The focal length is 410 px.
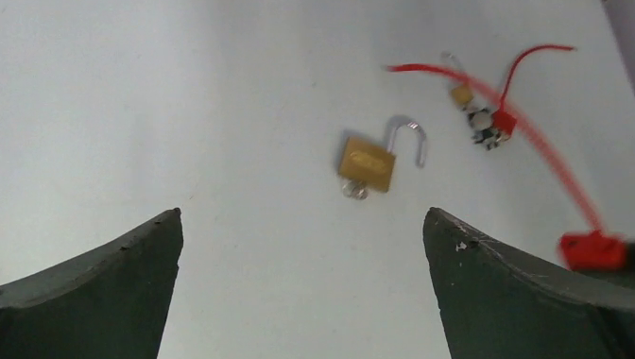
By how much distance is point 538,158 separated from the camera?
597mm

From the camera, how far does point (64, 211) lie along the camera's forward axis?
0.402 m

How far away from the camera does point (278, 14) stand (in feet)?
1.769

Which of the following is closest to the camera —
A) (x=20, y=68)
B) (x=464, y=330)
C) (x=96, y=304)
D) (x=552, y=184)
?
(x=96, y=304)

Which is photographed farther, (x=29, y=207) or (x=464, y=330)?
(x=29, y=207)

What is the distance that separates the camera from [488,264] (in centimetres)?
9.8

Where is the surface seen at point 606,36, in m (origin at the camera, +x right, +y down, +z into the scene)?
(0.514, -0.255, 0.723)

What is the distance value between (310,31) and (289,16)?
3.5 cm

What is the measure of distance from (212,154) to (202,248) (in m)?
0.107

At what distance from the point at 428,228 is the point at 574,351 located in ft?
0.261

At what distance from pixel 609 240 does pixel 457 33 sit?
0.457m

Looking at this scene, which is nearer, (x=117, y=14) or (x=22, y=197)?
(x=22, y=197)

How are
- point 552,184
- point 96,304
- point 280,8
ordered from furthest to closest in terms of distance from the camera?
point 552,184, point 280,8, point 96,304

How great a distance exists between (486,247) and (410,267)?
1.320 ft

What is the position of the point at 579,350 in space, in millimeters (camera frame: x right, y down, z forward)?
(42, 28, 66)

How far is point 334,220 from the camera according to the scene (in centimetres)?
48.1

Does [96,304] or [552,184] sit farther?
[552,184]

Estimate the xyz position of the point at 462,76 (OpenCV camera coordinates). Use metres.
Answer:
(0.214, -0.151, 0.600)

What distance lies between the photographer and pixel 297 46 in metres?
0.534

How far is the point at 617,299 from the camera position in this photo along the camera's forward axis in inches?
2.78

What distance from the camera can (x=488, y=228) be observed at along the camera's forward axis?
539 millimetres

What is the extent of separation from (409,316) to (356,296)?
0.224 feet

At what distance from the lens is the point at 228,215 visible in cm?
44.7
